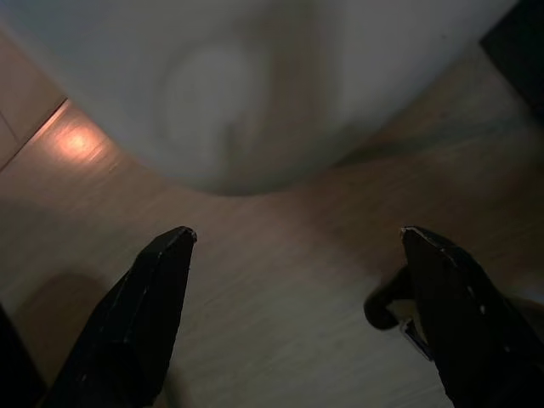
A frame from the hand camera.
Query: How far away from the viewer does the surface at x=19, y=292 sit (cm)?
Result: 90.2 centimeters.
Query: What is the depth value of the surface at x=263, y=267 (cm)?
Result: 68.3 centimeters.
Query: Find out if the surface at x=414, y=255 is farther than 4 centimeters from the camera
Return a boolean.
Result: True
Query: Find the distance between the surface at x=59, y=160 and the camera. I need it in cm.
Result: 85.7 centimeters.
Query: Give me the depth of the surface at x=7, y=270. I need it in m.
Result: 0.909 meters.
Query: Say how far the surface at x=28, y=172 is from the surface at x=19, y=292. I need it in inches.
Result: 12.5 inches.
